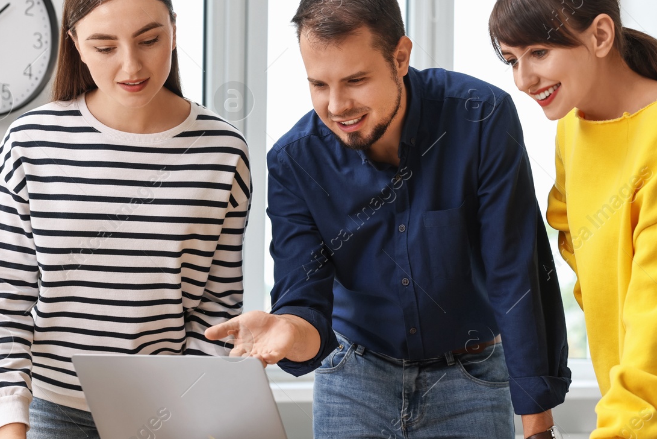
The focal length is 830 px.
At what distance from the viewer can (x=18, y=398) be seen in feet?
4.51

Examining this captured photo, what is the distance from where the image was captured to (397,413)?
159 centimetres

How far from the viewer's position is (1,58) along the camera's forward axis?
2378mm

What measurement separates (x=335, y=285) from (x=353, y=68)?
1.63ft

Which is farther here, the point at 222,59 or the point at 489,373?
the point at 222,59

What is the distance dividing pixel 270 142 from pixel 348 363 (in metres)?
1.44

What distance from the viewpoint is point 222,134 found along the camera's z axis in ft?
5.33

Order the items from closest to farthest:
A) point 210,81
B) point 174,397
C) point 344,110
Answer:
point 174,397 → point 344,110 → point 210,81

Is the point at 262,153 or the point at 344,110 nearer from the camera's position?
the point at 344,110

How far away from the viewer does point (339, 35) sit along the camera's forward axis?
143 cm

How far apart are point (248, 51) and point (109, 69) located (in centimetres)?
143

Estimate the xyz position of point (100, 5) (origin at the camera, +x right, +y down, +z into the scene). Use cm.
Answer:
(-40, -38, 148)

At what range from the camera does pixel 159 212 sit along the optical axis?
5.06ft

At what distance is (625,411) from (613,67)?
0.58 meters

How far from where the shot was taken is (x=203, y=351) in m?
1.57

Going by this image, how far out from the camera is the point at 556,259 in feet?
13.2

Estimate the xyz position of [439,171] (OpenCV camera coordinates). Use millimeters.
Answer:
(215, -93, 1605)

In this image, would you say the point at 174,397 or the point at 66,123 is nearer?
the point at 174,397

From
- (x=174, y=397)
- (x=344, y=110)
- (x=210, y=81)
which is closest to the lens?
(x=174, y=397)

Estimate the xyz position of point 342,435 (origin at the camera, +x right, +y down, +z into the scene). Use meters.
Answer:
(0.03, 0.42, 1.62)

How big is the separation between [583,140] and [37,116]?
0.99 metres

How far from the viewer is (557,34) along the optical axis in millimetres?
1279

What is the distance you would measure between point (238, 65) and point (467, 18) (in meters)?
1.03
